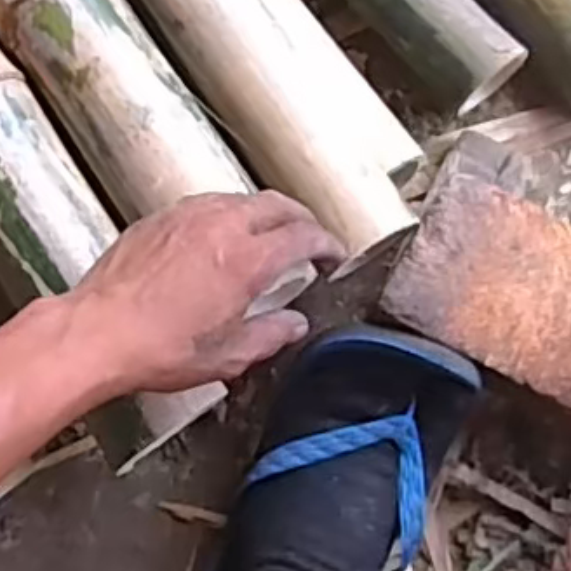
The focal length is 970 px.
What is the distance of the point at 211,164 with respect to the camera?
0.56 metres

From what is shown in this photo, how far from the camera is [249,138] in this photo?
575 millimetres

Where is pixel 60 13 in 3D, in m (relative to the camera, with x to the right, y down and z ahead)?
(-0.136, -0.164, 0.563)

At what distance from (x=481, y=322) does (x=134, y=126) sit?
0.751ft

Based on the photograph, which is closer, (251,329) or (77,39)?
(251,329)

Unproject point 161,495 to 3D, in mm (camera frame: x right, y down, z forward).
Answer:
(-83, 137, 664)

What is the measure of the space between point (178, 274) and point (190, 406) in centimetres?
10.6

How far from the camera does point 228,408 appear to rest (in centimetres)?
67.3

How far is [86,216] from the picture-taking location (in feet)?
1.81

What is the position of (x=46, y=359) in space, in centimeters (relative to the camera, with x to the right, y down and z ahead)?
(-10.1, 3.1, 41.0)

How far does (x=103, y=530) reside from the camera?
0.66 m

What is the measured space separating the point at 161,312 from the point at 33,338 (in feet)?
0.19

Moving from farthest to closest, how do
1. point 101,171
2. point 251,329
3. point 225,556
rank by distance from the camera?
point 225,556 → point 101,171 → point 251,329

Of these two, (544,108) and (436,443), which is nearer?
(436,443)

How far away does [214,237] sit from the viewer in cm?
46.4

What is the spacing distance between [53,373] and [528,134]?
0.45m

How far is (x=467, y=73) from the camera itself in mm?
667

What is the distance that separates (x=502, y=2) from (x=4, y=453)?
50.2cm

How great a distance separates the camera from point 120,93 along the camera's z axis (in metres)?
0.56

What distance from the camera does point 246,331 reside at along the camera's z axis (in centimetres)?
48.6

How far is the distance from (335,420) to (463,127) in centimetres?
25.8

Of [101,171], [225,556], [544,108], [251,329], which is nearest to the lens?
[251,329]

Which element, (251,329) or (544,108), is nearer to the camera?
(251,329)
